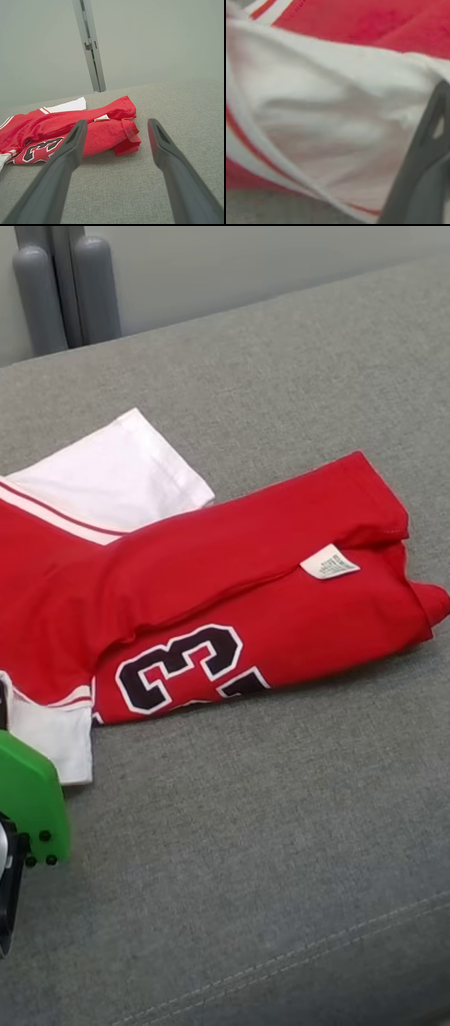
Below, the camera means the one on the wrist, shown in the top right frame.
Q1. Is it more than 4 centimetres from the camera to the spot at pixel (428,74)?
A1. Yes

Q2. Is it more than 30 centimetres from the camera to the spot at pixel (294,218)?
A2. No

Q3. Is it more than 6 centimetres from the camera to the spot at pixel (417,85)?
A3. Yes

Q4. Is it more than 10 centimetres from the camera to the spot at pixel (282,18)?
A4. Yes

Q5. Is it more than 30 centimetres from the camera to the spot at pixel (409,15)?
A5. No

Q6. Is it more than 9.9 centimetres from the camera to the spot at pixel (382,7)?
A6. Yes

